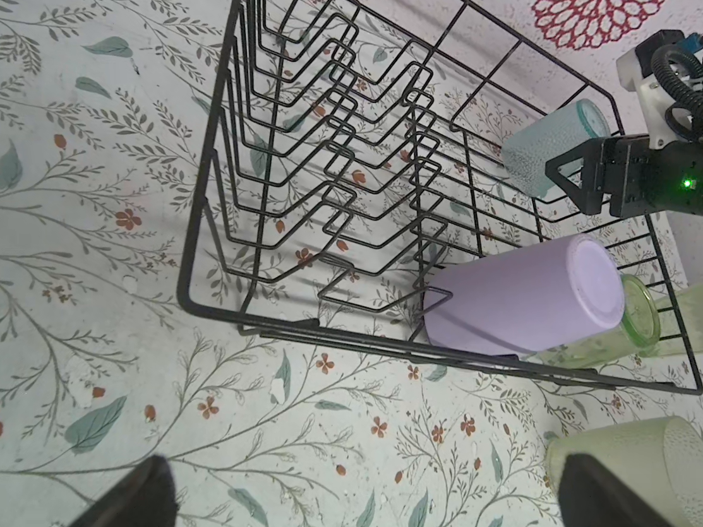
Which is horizontally closer to the left edge of the image, the lilac tumbler at 537,297 or the frosted tumbler at 655,452?
the lilac tumbler
In a left-right flipped copy of this picture, which side would the frosted tumbler at 655,452 be on relative to the lilac tumbler at 537,297, left or right?
left
Which is nearer to bumping into the bottom border of the picture: the frosted tumbler at 655,452 or the lilac tumbler at 537,297?
the frosted tumbler
